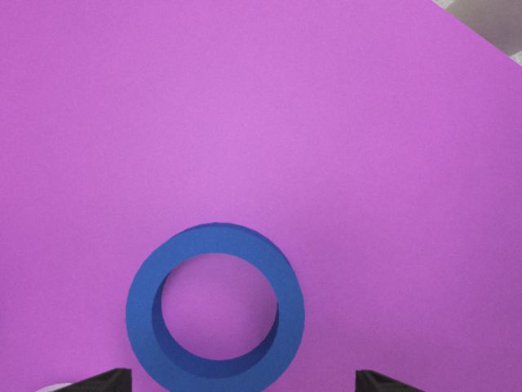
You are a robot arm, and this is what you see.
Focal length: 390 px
In the gripper's own coordinates, how far up or down is the surface at [183, 239] from its approach axis, in centimeters? -> up 3.4 centimeters
Tell me the sideways offset of the roll of tape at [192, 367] relative to the end effector. I need it in centimeters. -> left 3.6 centimeters
For the fingers to point straight at the surface at [497, 281], how much horizontal and vertical travel is needed, in centimeters? -> right 16.3 centimeters / up 0.2 centimeters
Is the surface at [183, 239] to your left, gripper-wise? Answer yes or no. -> yes
